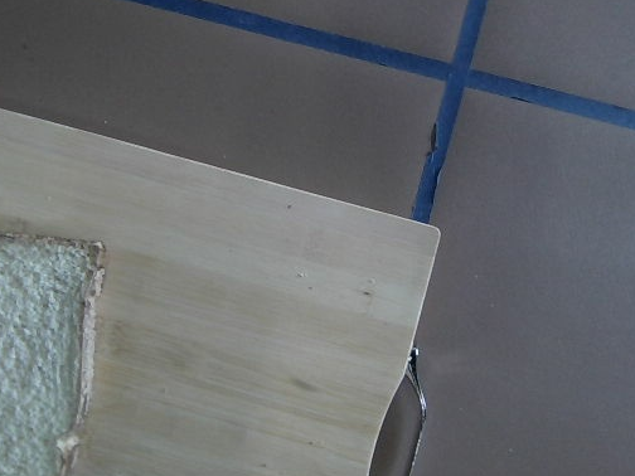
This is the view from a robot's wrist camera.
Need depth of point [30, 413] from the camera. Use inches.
Maybe 12.2 in.
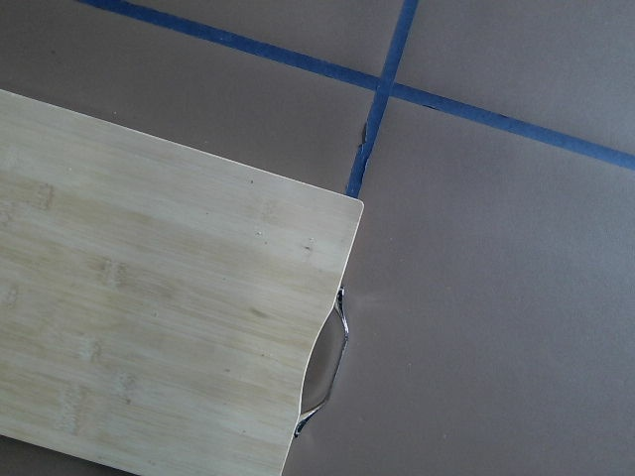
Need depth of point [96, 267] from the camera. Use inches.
Maybe 12.9 in.
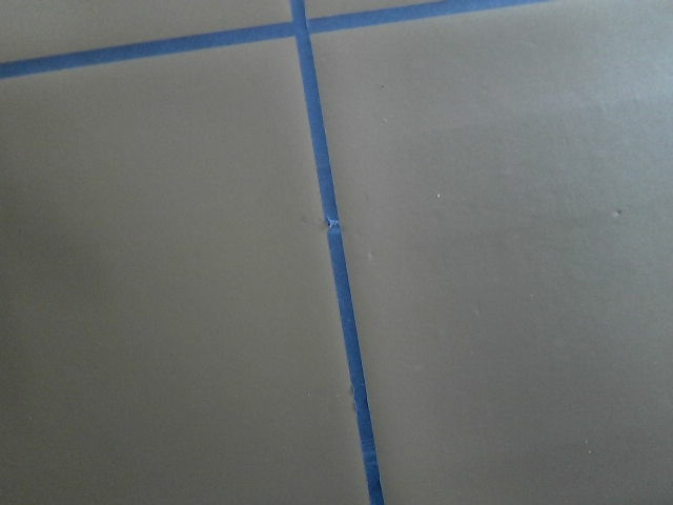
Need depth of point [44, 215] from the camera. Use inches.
Maybe 12.9 in.
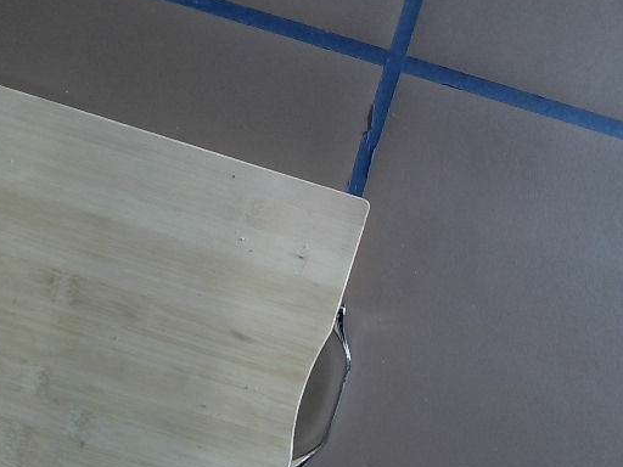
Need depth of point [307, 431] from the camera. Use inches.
Maybe 13.7 in.
